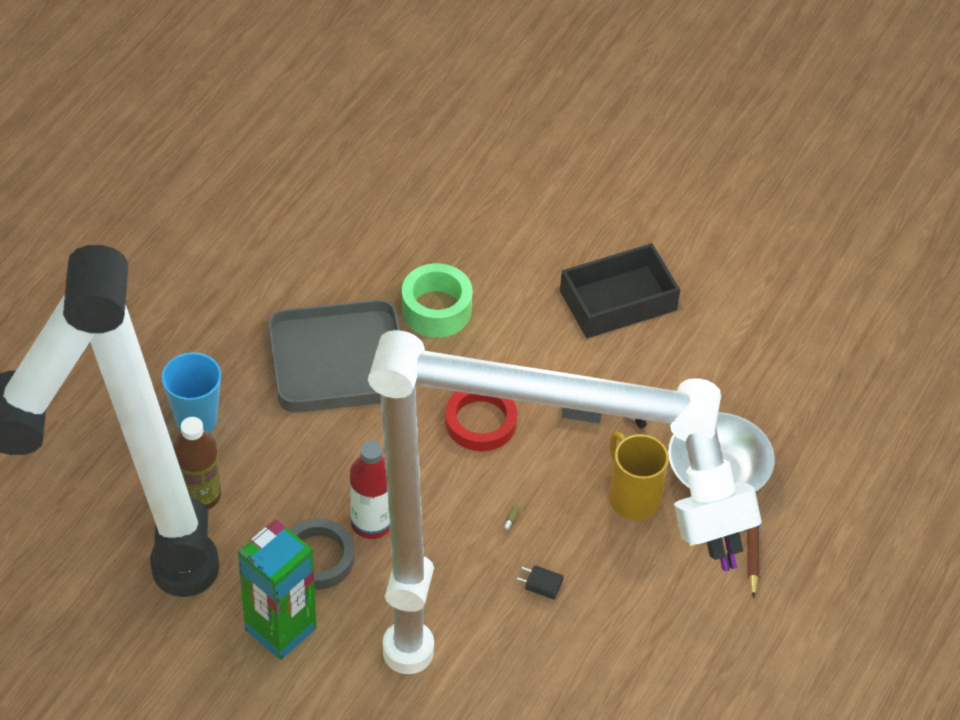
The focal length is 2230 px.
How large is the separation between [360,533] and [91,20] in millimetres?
1147

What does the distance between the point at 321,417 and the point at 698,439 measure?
2.613ft

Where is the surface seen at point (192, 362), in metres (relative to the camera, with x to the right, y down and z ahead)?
(-0.419, 0.004, 3.258)

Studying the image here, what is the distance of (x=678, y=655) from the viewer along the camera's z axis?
3093 millimetres

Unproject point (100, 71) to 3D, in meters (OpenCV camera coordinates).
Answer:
(-0.635, -0.483, 3.740)

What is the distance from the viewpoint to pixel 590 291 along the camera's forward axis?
11.422 ft

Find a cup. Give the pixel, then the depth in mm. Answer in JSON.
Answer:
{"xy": [193, 388], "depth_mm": 3297}

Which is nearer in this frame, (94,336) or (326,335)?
(94,336)

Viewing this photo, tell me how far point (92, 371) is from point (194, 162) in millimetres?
445

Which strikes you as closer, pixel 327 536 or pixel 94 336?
pixel 94 336

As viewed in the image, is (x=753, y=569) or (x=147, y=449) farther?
(x=753, y=569)

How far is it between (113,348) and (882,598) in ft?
3.83

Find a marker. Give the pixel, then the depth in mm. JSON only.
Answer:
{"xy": [753, 557], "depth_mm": 3176}

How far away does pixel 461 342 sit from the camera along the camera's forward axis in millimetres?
3415

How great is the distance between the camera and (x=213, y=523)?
3.20 m

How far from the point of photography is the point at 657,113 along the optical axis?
12.219ft

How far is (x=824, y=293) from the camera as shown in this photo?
3.50 meters

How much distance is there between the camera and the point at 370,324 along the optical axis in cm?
342.7

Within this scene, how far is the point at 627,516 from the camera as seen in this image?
3.22 metres
